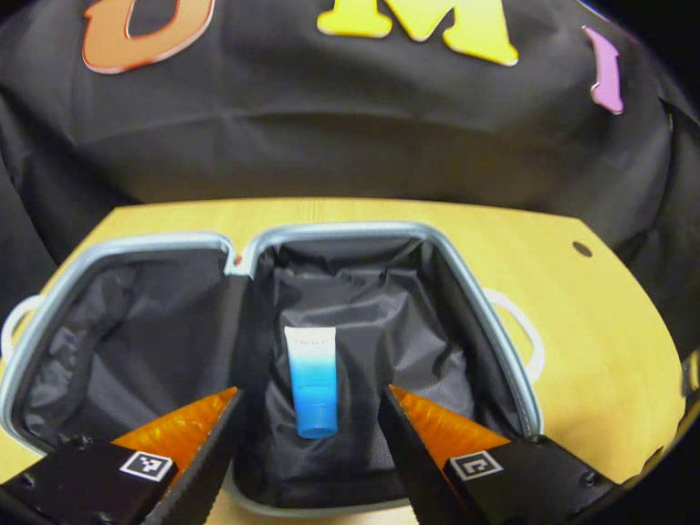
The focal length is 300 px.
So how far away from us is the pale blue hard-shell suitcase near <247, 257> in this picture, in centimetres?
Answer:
26.6 centimetres.
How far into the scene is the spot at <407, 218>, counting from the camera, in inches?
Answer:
19.4 inches.
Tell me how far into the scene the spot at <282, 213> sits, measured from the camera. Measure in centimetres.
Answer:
46.6 centimetres.
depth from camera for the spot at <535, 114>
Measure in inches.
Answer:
15.7 inches.
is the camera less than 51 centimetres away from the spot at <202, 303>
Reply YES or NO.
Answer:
YES.
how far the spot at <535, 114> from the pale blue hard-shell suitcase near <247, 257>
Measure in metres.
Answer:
0.566 metres.
